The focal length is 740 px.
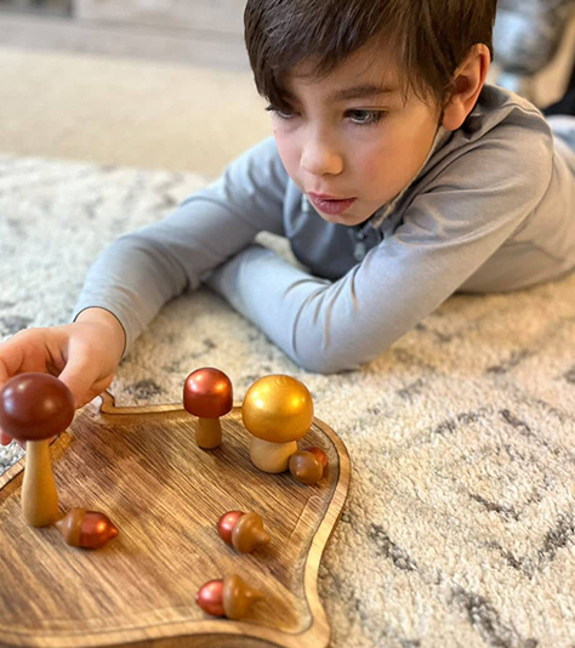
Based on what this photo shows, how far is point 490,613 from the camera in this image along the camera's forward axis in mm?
498

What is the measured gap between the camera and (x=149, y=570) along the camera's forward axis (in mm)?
478

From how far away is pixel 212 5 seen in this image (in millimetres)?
2138

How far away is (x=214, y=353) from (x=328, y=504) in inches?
10.4

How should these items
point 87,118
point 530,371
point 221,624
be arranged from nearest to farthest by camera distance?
1. point 221,624
2. point 530,371
3. point 87,118

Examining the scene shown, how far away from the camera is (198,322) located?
0.82 meters

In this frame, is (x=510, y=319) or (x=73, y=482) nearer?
(x=73, y=482)

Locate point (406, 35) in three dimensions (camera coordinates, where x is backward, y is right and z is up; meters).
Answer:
(-0.57, 0.09, 0.22)

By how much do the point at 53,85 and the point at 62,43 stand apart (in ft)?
1.64

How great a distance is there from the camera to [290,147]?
2.06 feet

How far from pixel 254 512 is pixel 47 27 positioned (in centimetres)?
206

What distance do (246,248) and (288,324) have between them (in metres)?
0.17

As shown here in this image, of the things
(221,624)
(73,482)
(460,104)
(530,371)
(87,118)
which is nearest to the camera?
(221,624)

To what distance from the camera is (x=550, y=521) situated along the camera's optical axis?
59 centimetres

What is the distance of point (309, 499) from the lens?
0.55 meters

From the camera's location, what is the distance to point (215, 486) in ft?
1.83

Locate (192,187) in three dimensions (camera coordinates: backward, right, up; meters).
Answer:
(-1.16, -0.15, 0.21)

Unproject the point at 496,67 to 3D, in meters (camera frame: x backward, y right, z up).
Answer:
(-2.04, 0.57, 0.70)

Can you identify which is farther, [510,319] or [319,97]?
[510,319]

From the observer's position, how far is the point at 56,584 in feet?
1.51

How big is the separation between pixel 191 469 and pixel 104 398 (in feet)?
0.34

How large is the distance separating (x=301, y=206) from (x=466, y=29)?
0.94 feet

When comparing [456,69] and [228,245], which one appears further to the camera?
[228,245]
